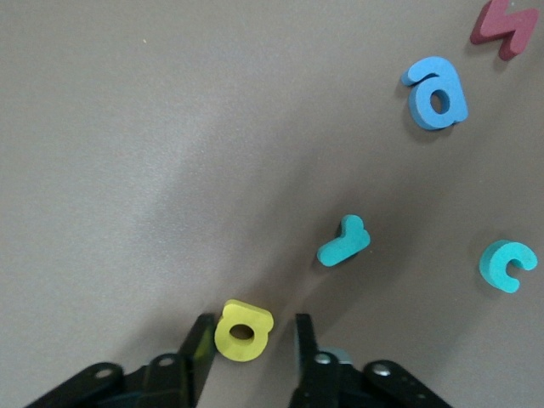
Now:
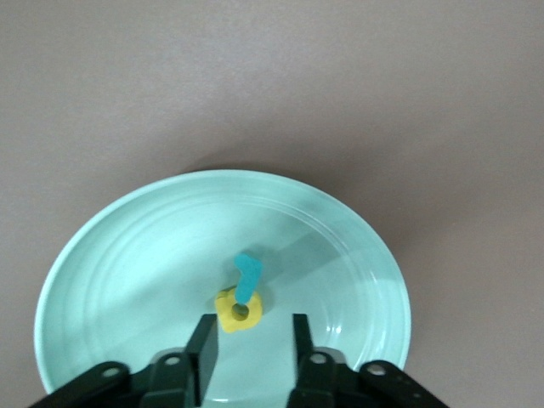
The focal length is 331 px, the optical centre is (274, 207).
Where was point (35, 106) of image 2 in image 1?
out of view
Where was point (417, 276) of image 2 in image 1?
out of view
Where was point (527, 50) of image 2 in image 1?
[114, 337]
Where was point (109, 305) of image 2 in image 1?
out of view
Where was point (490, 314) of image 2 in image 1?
out of view
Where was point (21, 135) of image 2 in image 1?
out of view
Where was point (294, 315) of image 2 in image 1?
on the gripper
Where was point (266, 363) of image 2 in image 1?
out of view
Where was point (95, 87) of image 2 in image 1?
out of view
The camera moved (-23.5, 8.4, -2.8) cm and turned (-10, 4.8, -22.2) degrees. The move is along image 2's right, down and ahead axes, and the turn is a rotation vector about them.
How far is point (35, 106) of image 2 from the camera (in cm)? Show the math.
Same point in image 1: out of view, so can't triangulate
Estimated depth: about 15.8 cm
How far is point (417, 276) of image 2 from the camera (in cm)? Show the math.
Same point in image 1: out of view, so can't triangulate
Estimated depth: about 20.5 cm
